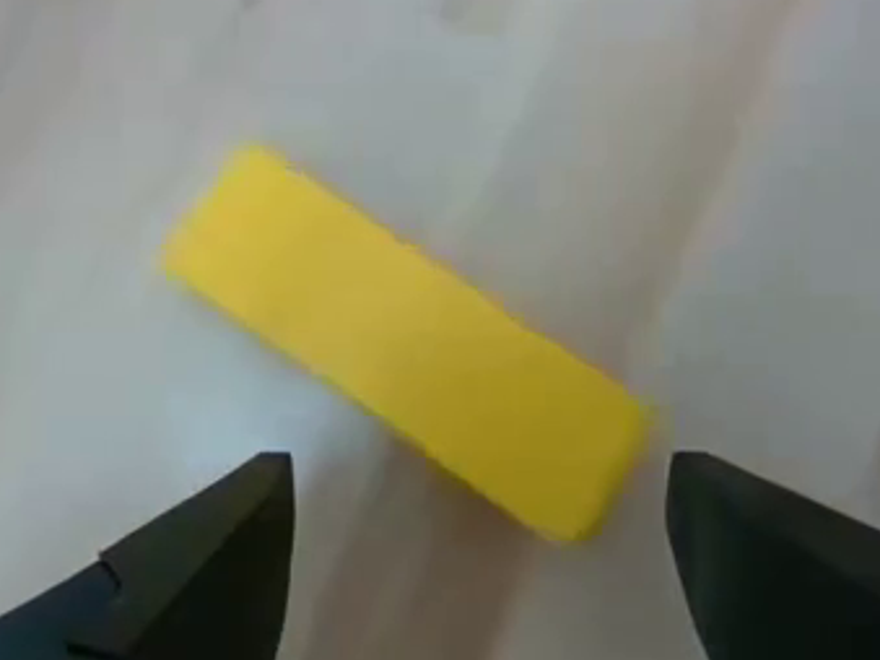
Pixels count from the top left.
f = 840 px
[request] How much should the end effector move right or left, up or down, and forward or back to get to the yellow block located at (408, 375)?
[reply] Left: 0.9 cm / up: 1.0 cm / forward: 1.8 cm
